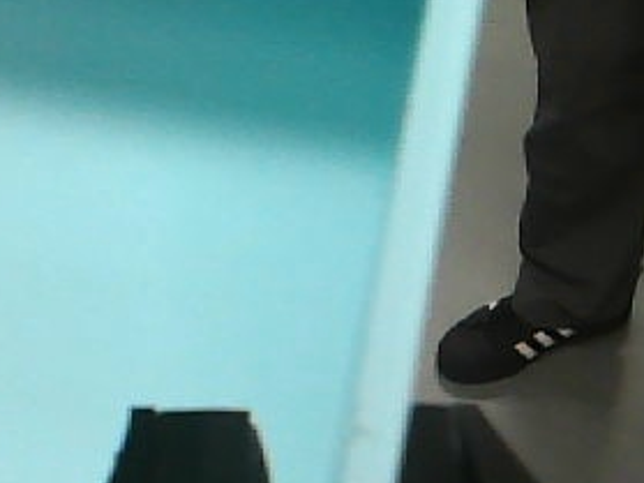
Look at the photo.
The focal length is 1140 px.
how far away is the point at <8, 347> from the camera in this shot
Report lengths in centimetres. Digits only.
22.4
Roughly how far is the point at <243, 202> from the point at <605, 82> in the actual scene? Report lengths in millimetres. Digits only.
984
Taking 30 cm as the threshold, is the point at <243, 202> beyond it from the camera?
No
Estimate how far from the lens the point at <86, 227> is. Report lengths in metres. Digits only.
0.229
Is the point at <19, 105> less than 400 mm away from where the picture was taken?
Yes
